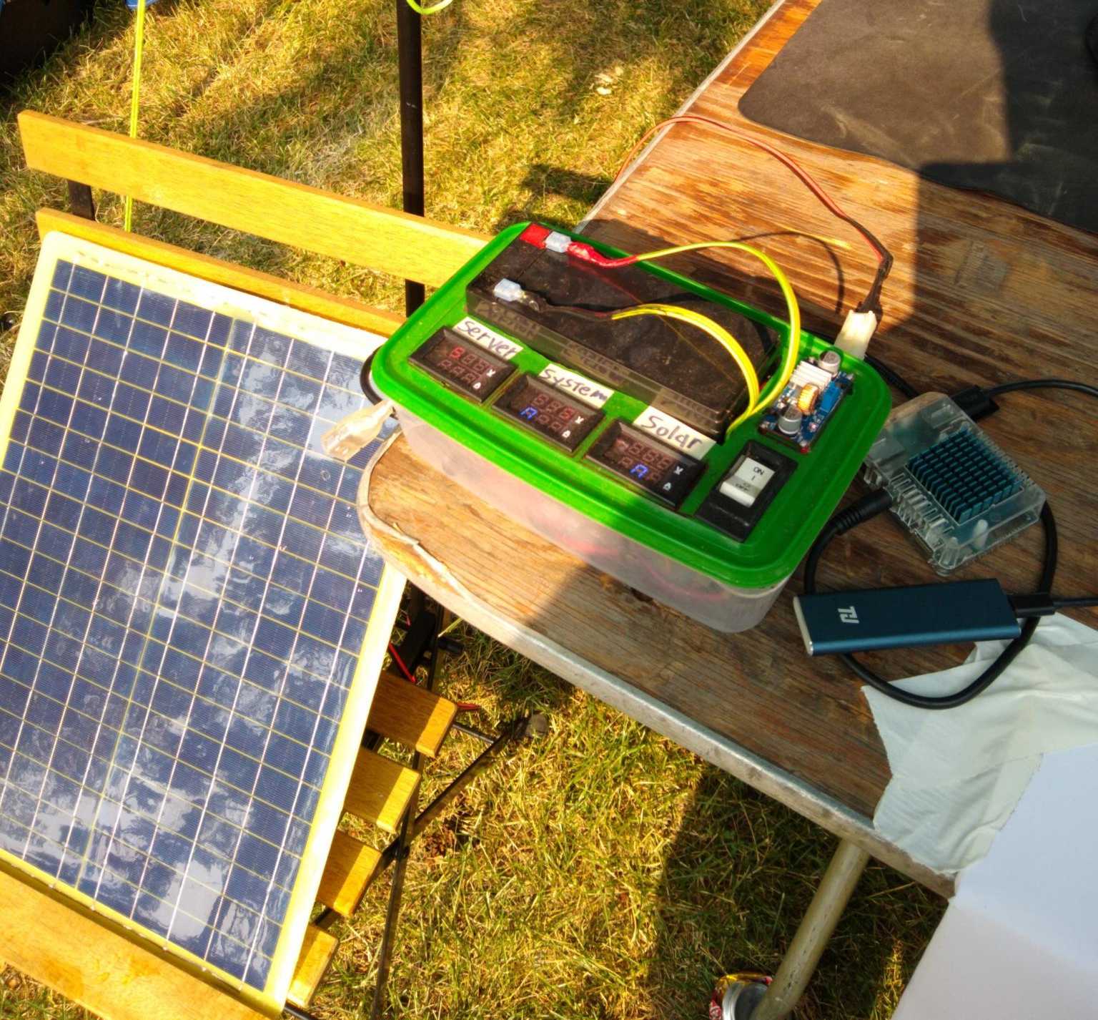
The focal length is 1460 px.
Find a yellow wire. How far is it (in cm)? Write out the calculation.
Position in the image: (788, 302)
Opposite edges: (714, 241), (788, 379)
Apparent size = sqrt((788 - 714)^2 + (379 - 241)^2) = 157 px
Actual size ≈ 7.6 cm
Distance = focal length * actual size / apparent size = 1460 * 7.6 / 157 = 70.7 cm
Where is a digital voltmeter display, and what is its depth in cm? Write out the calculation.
Position in the image: (645, 463)
Opposite edges: (598, 440), (692, 485)
Apparent size = sqrt((692 - 598)^2 + (485 - 440)^2) = 104 px
Actual size ≈ 4.8 cm
Distance = focal length * actual size / apparent size = 1460 * 4.8 / 104 = 67.4 cm
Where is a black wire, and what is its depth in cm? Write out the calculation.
Position in the image: (989, 671)
Opposite edges: (805, 591), (1031, 633)
Apparent size = sqrt((1031 - 805)^2 + (633 - 591)^2) = 230 px
Actual size ≈ 11.2 cm
Distance = focal length * actual size / apparent size = 1460 * 11.2 / 230 = 71.1 cm
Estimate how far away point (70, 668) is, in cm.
97.3
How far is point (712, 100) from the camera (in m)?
1.000
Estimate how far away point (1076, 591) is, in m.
0.743
